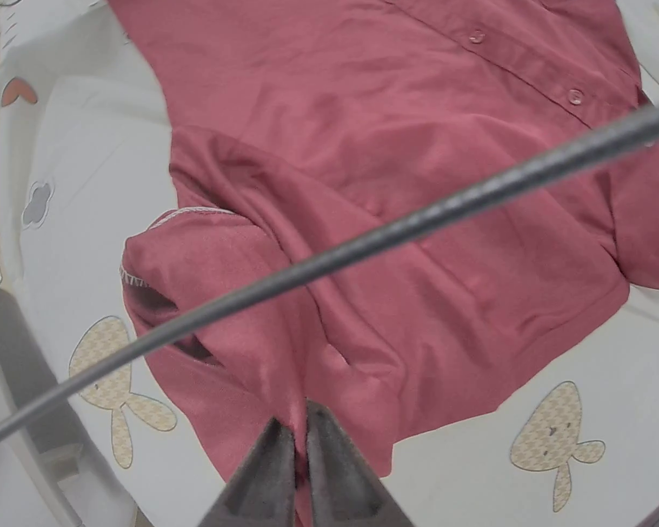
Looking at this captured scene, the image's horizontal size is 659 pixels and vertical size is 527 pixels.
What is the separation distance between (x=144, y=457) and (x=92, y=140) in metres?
0.220

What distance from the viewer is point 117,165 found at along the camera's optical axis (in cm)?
15.3

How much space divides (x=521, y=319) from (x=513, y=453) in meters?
0.074

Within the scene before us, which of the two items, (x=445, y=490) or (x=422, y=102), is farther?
(x=422, y=102)

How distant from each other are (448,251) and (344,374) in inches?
3.09

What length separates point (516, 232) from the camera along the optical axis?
13.6 cm

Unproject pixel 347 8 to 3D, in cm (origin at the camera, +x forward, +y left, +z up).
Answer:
(18.6, -2.0, 21.2)

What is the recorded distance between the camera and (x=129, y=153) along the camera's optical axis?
155mm

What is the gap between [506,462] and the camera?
0.392 ft

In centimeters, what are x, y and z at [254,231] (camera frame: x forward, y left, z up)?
(12.1, 3.3, 1.4)

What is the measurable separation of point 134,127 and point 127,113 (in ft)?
0.063

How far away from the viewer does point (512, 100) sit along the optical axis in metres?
0.172

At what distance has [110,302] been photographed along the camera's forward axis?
0.444 ft

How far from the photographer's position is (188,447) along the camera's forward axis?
0.118 m

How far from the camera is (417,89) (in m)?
0.168

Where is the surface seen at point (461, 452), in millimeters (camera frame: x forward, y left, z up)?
(121, -70, -96)

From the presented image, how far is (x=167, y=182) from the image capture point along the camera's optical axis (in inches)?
5.92

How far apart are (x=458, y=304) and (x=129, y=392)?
0.592 ft

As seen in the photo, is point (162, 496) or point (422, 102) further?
point (422, 102)

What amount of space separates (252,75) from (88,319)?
0.623 ft
